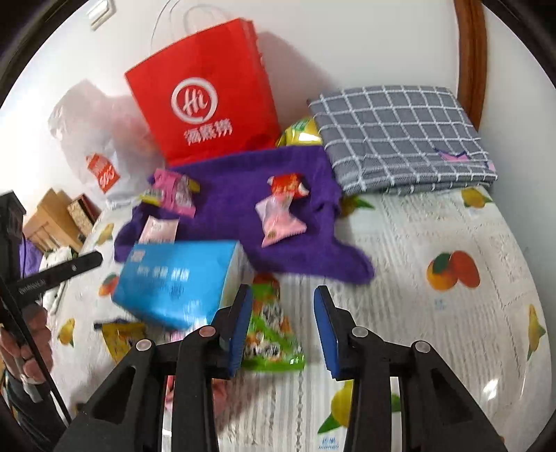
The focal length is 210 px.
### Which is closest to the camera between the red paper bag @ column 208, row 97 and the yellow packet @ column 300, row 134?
red paper bag

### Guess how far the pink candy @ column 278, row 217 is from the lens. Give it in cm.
25.3

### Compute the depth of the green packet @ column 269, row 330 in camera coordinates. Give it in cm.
15.8

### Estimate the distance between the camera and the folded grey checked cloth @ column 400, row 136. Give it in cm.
29.6

